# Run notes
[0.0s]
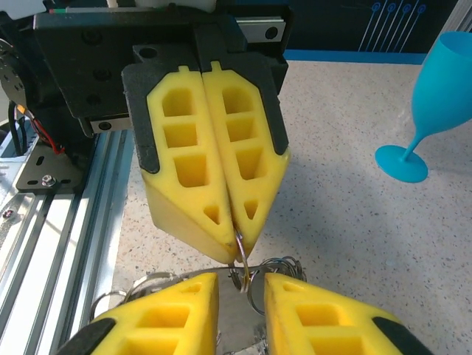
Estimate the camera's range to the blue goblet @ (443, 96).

11.9 inches

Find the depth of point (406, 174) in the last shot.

15.6 inches

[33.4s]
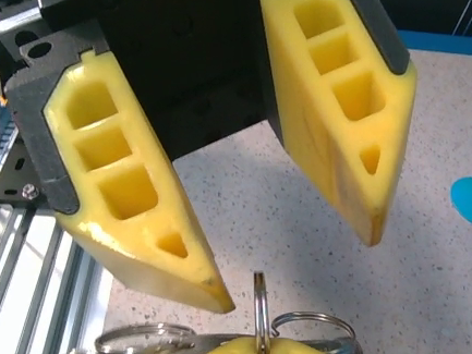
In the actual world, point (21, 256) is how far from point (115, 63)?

12.2 inches

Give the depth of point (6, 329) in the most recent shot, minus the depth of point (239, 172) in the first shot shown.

8.7 inches

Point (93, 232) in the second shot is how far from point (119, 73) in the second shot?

1.5 inches

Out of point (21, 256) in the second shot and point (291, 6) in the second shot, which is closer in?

point (291, 6) in the second shot

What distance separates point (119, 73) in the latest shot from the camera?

4.1 inches

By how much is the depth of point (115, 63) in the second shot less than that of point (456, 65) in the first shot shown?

6.8 inches

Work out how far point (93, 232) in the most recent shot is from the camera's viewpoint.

3.5 inches

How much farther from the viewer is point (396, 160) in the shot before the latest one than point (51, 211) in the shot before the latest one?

4.0 inches

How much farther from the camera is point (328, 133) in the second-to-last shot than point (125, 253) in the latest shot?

14.2 inches

